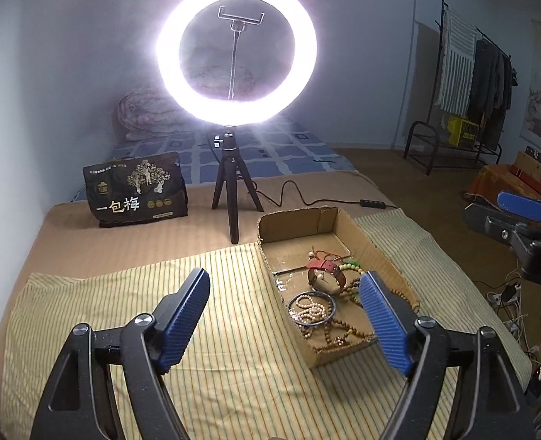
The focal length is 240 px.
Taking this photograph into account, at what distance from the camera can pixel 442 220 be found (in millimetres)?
1119

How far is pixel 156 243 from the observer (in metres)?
0.440

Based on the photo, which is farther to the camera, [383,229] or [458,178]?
[458,178]

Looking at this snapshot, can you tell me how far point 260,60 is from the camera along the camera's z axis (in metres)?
1.337

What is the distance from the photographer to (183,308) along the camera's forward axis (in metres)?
0.088

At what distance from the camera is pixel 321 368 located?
10.13 inches

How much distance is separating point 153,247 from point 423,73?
8.048 feet

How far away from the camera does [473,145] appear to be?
5.221 feet

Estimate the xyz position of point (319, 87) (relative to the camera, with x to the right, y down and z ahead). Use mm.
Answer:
(360, -1002, 1578)

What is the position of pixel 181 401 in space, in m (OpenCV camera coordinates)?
(-0.111, 0.220, 0.212)

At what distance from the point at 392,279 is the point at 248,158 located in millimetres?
651

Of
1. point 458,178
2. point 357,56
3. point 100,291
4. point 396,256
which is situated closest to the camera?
point 100,291

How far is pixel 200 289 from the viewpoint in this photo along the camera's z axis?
10.8cm

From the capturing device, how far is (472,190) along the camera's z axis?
1235 mm

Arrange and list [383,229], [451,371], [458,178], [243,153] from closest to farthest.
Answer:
[451,371], [383,229], [243,153], [458,178]

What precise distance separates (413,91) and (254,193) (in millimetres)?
2105

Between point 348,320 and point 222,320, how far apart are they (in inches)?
7.07

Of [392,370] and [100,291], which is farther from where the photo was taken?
[100,291]

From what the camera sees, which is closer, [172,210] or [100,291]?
[100,291]

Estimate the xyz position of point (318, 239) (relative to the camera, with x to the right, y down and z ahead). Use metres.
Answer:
(0.093, 0.038, 0.457)

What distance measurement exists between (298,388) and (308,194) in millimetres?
470

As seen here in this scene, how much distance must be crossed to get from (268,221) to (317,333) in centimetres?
21.0

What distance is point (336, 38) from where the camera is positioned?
1.348 meters
